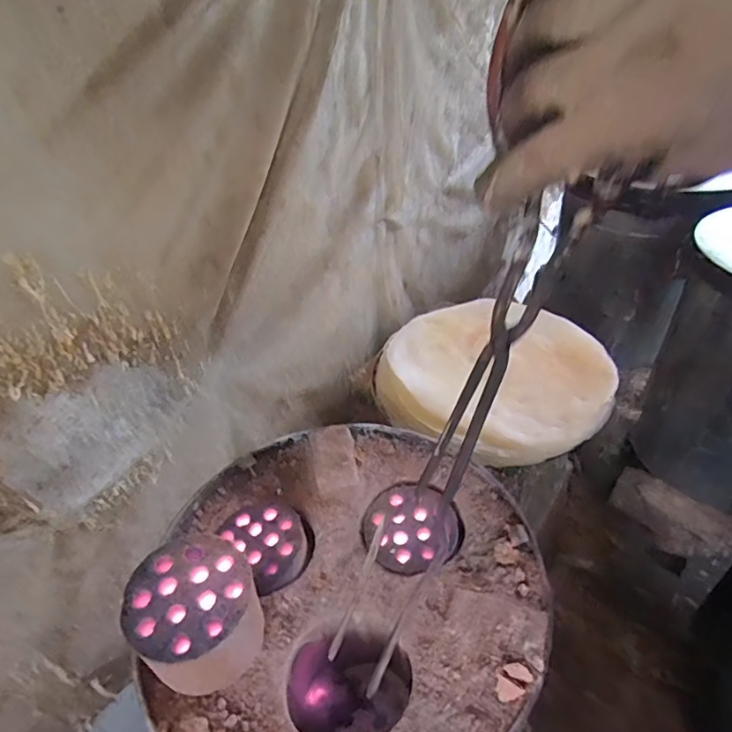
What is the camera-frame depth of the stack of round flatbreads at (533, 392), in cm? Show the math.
Opposite edges: (373, 383), (619, 383)
Real size across the line of sight: about 41.6 cm
Size in the image = 619 - 373 = 246 px
Focal length: about 510 px
Distance from the camera = focal length * real size / size in the image = 510 * 41.6 / 246 = 86.2 cm
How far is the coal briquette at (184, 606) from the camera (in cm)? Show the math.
Opposite edges: (192, 536), (192, 696)
Real size across the line of sight: about 13.9 cm
Size in the image = 696 - 536 = 160 px
Distance from the camera = focal length * real size / size in the image = 510 * 13.9 / 160 = 44.3 cm
